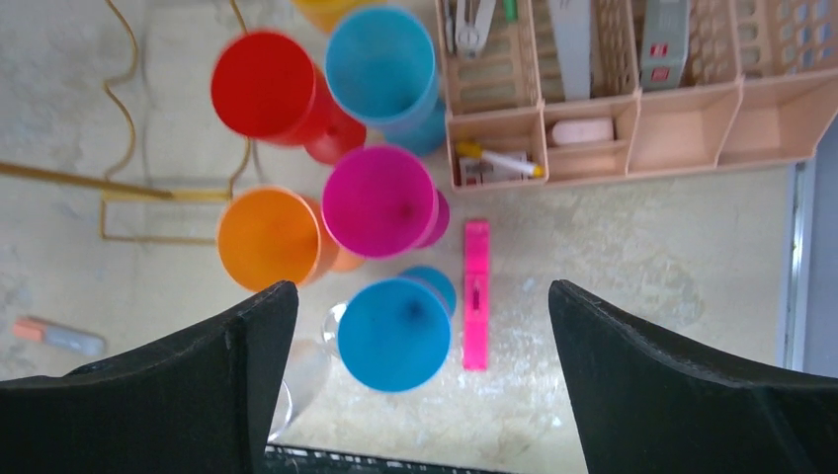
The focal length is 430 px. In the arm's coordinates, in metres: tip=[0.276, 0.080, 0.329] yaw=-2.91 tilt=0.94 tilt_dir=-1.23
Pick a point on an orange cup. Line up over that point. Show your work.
Orange cup: at (275, 242)
Going straight down, the gripper lands at: (470, 267)
Gap right in the picture ≈ -0.166 m
Gap up in the picture ≈ 0.024 m
Picture right, in the arm's axes = (cos(yaw), sin(yaw)) = (cos(-2.91), sin(-2.91)) = (-0.973, -0.230)
Picture up, in the arm's axes = (-sin(yaw), cos(yaw)) = (0.230, -0.973)
Move = gap right · picture right + gap up · picture up = -0.166 · (-0.973, -0.230) + 0.024 · (0.230, -0.973) = (0.167, 0.015) m
Goal = tip + move = (0.276, 0.080) + (0.167, 0.015) = (0.443, 0.095) m
Distance to move = √(0.167² + 0.015²) = 0.168 m
Lined up to begin with (within 0.02 m)? 0.168 ≥ 0.02, so no
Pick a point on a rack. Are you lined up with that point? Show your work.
Rack: at (725, 118)
Going straight down, the gripper lands at: (470, 267)
Gap right in the picture ≈ 0.225 m
Gap up in the picture ≈ 0.130 m
Picture right, in the arm's axes = (cos(yaw), sin(yaw)) = (cos(-2.91), sin(-2.91)) = (-0.973, -0.230)
Picture up, in the arm's axes = (-sin(yaw), cos(yaw)) = (0.230, -0.973)
Move = gap right · picture right + gap up · picture up = 0.225 · (-0.973, -0.230) + 0.130 · (0.230, -0.973) = (-0.189, -0.178) m
Goal = tip + move = (0.276, 0.080) + (-0.189, -0.178) = (0.087, -0.098) m
Distance to move = √((-0.189)² + (-0.178)²) = 0.260 m
Lined up (within 0.02 m)? 0.260 ≥ 0.02, so no
